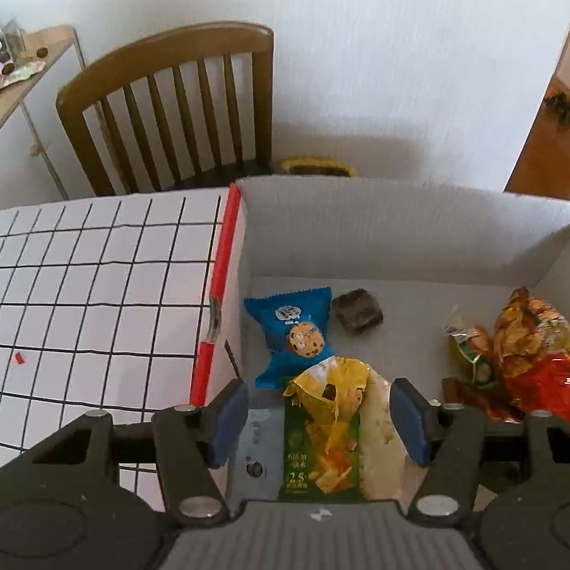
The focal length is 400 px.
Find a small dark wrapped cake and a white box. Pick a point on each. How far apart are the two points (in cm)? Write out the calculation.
Small dark wrapped cake: pixel (359, 310), depth ~ 31.5 cm
White box: pixel (378, 224), depth ~ 30.0 cm
Offset across the image ~ 6.7 cm
Depth offset = 31.5 - 30.0 = 1.5 cm
Distance = sqrt(offset across the image**2 + depth offset**2) = sqrt(6.7**2 + 1.5**2) = 6.9 cm
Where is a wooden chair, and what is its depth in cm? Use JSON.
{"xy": [173, 105], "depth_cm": 76.6}
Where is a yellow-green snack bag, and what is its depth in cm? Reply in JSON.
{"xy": [324, 439], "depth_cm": 24.0}
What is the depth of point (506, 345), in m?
0.248
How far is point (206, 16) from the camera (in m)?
0.757
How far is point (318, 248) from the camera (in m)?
0.318
